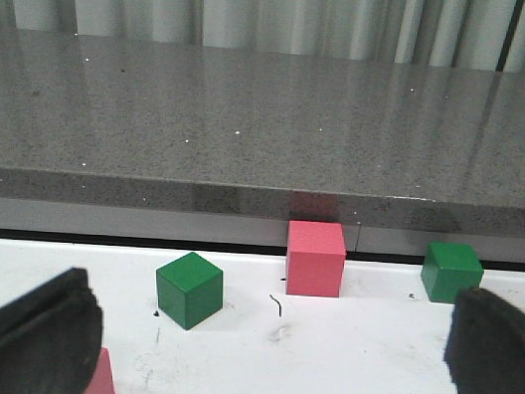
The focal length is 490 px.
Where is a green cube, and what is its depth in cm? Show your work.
Position in the image: (450, 272)
Endpoints: (448, 303), (455, 244)
Size in pixels = sqrt((455 - 448)^2 + (303 - 244)^2) = 59 px
Actual size: about 6.6 cm
Depth = focal length * actual size / size in pixels = 490 * 6.6 / 59 = 54.8 cm
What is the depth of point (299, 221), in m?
0.553
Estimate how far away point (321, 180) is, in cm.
57.0
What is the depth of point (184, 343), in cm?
46.3
